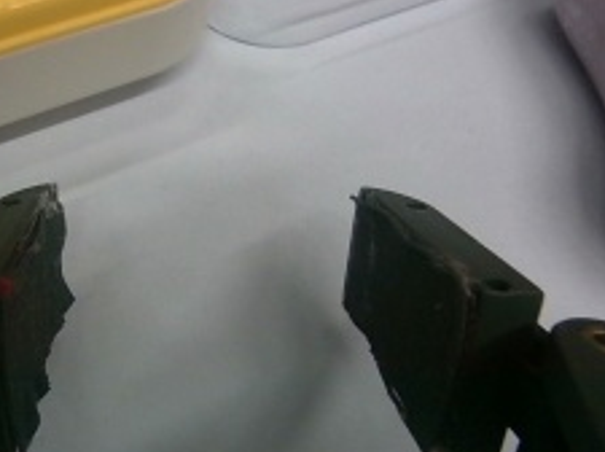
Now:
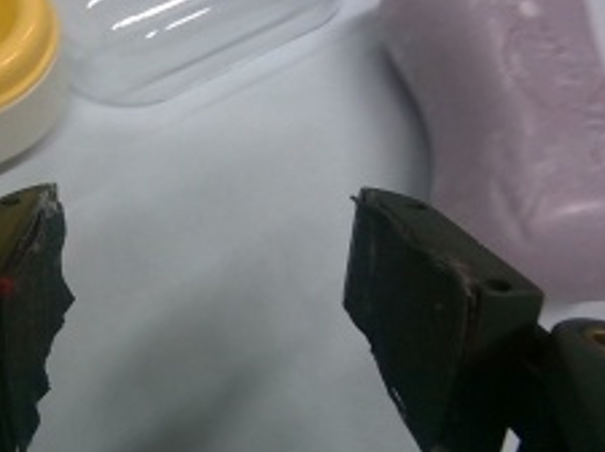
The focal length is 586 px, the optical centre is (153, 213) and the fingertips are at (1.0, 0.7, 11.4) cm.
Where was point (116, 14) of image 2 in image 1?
out of view
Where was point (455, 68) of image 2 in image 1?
out of view
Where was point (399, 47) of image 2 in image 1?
[577, 3]
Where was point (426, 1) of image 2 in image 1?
out of view
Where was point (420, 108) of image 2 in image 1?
[592, 75]
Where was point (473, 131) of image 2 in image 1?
out of view
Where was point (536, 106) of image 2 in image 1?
out of view
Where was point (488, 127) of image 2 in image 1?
out of view
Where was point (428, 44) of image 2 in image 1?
out of view
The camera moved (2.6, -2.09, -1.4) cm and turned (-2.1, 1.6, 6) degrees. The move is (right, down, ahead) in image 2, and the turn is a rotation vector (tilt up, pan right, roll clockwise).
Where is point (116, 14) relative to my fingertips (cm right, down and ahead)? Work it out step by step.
In image 1: out of view, so can't triangulate
Estimated depth ≈ 17.5 cm
Right of the camera = (x - centre x) · depth / focal length = (116 - 153) · 17.5 / 586 = -1.1 cm
Down from the camera = (y - centre y) · depth / focal length = (14 - 213) · 17.5 / 586 = -5.9 cm
Offset = (right, down, depth) - fingertips = (-1.1, -5.9, 17.5) - (1.0, 0.7, 11.4) = (-2.1, -6.6, 6.1) cm
Would the fingertips close on that exact spot? no
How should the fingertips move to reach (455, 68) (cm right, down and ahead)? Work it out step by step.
In image 1: out of view, so can't triangulate
Estimated depth ≈ 13.4 cm
Right of the camera = (x - centre x) · depth / focal length = (455 - 153) · 13.4 / 586 = 6.9 cm
Down from the camera = (y - centre y) · depth / focal length = (68 - 213) · 13.4 / 586 = -3.3 cm
Offset = (right, down, depth) - fingertips = (6.9, -3.3, 13.4) - (1.0, 0.7, 11.4) = (5.9, -4.0, 2.0) cm
Would the fingertips close on that exact spot? no
